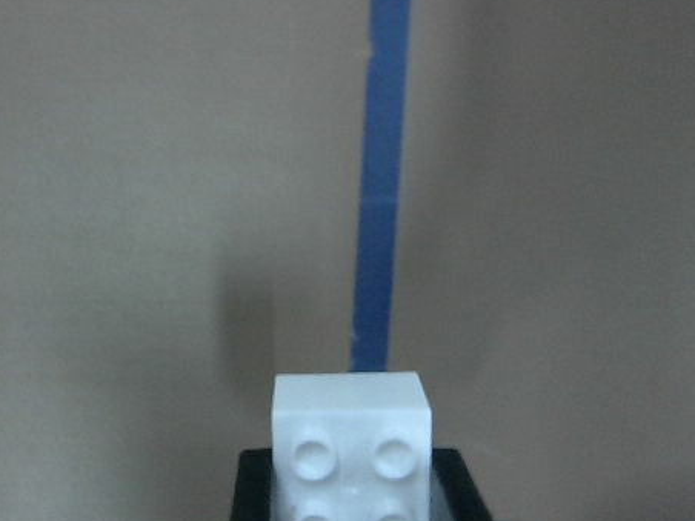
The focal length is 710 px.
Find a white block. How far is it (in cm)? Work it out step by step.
Location: (352, 434)
Edge pixels: (274, 462), (429, 462)
Size in pixels = 429 - 274 = 155 px
Actual size: about 3.0 cm
Depth = focal length * actual size / size in pixels = 710 * 3.0 / 155 = 13.7 cm
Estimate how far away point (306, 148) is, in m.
0.179
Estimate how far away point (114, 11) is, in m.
0.173
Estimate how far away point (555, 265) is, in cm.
18.4
